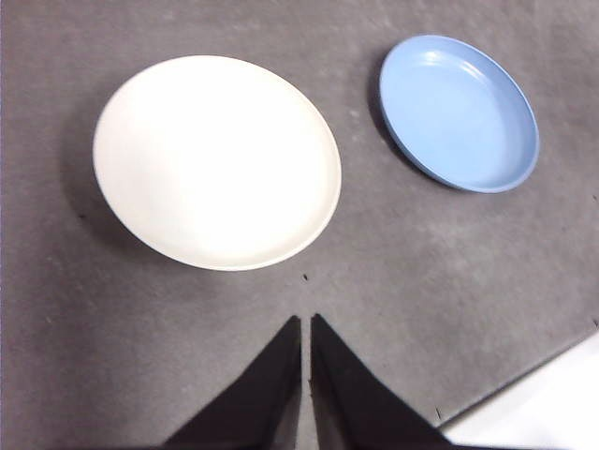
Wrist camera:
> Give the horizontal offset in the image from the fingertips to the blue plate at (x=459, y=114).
0.176 meters right
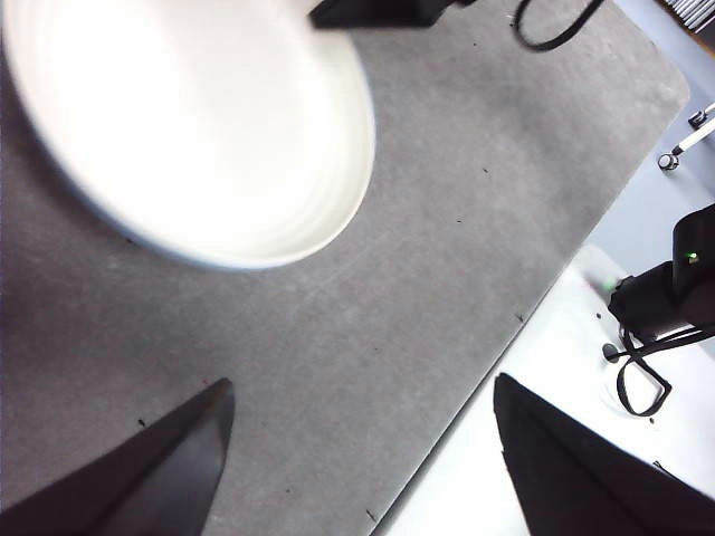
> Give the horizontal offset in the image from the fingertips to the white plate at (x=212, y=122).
0.089 meters left
